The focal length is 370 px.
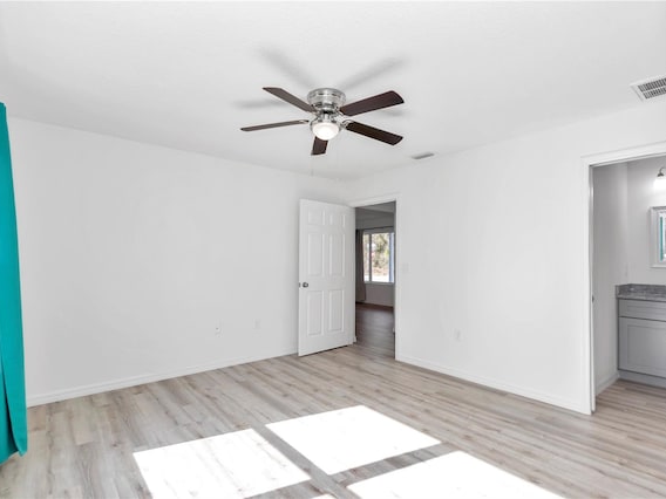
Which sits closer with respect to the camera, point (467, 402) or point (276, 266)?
point (467, 402)

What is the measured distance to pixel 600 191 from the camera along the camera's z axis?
12.9ft

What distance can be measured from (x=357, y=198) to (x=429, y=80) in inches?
119

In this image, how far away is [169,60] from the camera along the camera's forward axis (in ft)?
7.46

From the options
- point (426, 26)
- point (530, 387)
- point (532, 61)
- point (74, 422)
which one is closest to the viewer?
point (426, 26)

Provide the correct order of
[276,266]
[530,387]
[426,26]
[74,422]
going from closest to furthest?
[426,26], [74,422], [530,387], [276,266]

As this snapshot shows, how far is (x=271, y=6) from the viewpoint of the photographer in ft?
5.88

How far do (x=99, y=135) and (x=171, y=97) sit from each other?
4.40ft

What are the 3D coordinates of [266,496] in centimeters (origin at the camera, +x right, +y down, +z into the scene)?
(-37, 137, 208)

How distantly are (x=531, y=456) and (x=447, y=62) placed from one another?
2596 mm

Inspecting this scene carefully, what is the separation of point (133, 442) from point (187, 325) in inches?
64.1

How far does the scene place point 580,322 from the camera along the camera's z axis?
328 cm

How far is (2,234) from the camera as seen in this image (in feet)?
7.53

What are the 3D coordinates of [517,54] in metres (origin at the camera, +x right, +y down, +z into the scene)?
(1.09, -1.15, 2.23)

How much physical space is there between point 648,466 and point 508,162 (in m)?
2.67

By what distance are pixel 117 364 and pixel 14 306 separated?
62.1 inches

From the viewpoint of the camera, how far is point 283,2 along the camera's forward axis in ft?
5.82

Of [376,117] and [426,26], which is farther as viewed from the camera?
[376,117]

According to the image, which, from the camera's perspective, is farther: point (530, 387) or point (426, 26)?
point (530, 387)

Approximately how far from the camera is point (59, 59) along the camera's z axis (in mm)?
2251

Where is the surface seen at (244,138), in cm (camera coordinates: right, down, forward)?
(-89, -111, 375)

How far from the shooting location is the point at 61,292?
3396 millimetres

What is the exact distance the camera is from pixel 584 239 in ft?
10.7
